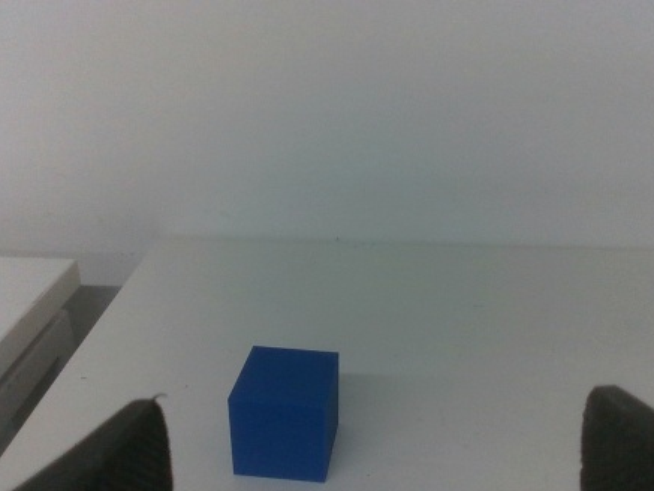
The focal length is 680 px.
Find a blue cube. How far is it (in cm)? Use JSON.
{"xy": [285, 412], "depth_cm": 34.2}
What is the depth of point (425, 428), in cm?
40.4
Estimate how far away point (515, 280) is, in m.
0.579
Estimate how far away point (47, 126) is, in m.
0.610
